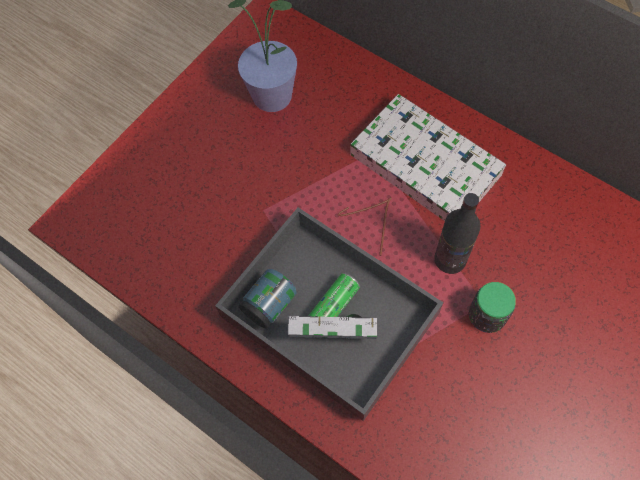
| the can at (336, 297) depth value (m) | 1.59 |
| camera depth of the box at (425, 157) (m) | 1.74 |
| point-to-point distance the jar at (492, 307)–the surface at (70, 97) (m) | 1.98 |
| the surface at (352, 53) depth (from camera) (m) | 1.94 |
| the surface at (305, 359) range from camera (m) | 1.59 |
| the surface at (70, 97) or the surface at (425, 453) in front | surface at (425, 453) |
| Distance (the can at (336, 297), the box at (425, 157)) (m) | 0.42 |
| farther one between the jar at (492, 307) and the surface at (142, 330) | surface at (142, 330) |
